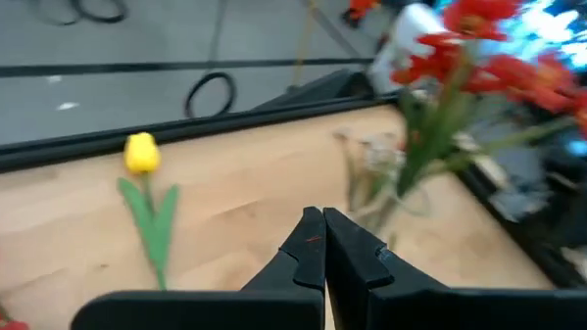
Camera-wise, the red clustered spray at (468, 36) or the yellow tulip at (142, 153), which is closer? The red clustered spray.
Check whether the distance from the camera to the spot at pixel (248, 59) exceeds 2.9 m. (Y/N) N.
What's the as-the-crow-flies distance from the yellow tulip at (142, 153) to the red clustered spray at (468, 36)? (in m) 0.3 m.
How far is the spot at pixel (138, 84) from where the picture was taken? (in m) 1.6 m.
